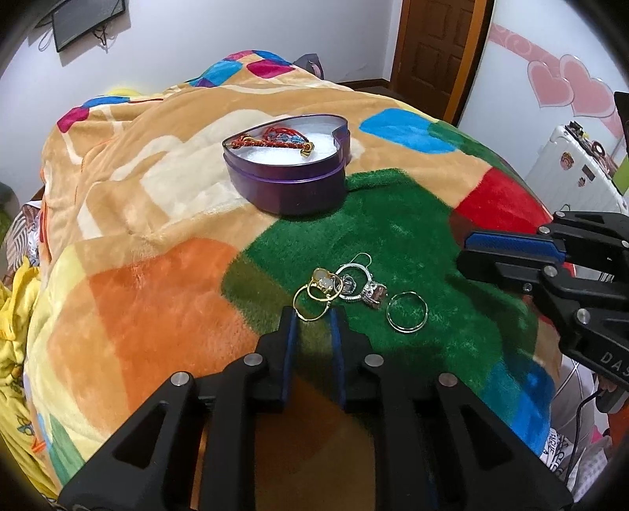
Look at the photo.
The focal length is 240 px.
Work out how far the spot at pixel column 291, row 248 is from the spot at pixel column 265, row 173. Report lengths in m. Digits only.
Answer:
0.047
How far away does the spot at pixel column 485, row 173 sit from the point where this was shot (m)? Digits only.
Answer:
0.173
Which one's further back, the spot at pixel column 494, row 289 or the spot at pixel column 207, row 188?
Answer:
spot at pixel column 207, row 188
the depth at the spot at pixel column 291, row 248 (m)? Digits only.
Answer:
0.141
